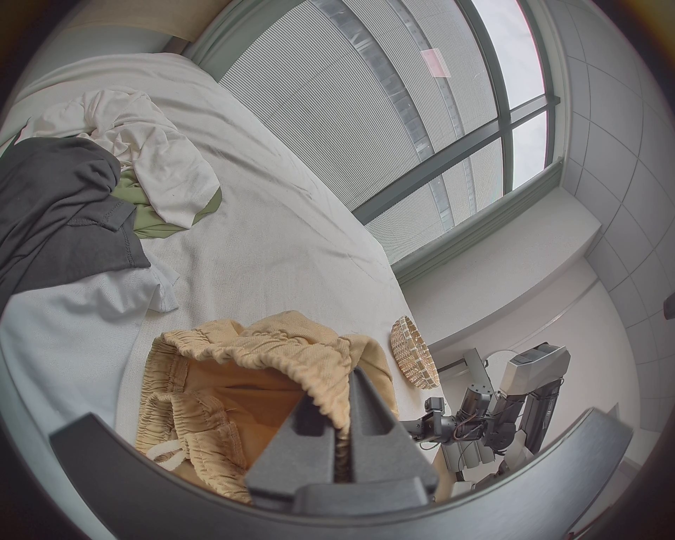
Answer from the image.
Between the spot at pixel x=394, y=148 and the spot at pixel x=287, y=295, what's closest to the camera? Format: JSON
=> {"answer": "spot at pixel x=287, y=295"}
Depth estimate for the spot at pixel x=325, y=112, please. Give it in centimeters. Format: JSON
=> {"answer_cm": 87.0}
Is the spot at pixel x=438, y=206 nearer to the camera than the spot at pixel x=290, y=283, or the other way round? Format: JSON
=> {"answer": "spot at pixel x=290, y=283"}
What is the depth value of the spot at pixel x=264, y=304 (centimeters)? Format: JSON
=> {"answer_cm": 26.1}
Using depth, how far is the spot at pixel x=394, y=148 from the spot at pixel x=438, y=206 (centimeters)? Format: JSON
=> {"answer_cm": 67.9}
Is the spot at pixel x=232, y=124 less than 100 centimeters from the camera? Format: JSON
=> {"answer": true}
